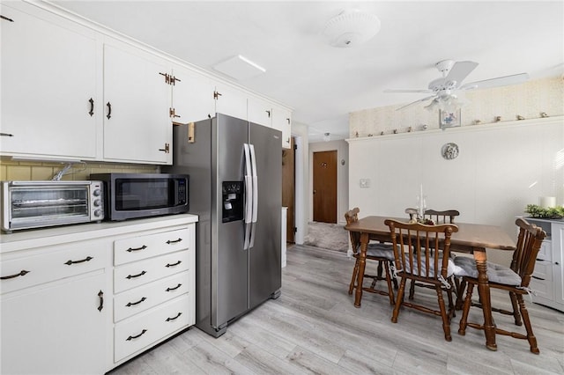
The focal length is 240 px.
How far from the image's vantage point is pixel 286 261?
13.0ft

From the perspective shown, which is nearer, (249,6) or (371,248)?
(249,6)

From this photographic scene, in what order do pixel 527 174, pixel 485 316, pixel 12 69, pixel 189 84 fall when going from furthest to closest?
pixel 527 174 → pixel 189 84 → pixel 485 316 → pixel 12 69

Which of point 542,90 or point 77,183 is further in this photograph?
point 542,90

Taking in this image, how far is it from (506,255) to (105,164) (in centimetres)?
472

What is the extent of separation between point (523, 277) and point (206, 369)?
242 centimetres

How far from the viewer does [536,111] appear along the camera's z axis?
296cm

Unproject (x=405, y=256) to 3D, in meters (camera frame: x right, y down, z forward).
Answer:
(1.14, 0.64, 2.24)

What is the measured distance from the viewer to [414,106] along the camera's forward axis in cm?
375

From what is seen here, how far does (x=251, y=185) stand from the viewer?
7.11 ft

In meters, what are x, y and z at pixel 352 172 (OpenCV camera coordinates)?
(1.26, -0.26, 4.39)

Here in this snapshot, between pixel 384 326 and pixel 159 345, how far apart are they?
1881 millimetres

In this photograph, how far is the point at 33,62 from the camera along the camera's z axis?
1.59 meters

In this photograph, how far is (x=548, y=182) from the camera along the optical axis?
2887 mm

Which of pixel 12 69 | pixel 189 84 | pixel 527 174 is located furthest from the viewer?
pixel 527 174

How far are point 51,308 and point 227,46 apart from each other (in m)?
2.26

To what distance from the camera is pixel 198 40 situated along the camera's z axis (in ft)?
6.88

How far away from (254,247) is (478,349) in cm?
194

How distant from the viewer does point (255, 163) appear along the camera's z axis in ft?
7.31

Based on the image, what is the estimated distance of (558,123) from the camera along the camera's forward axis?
9.29ft

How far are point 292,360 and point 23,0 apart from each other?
2.99m

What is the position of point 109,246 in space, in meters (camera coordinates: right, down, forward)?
(-1.12, 0.38, 1.58)
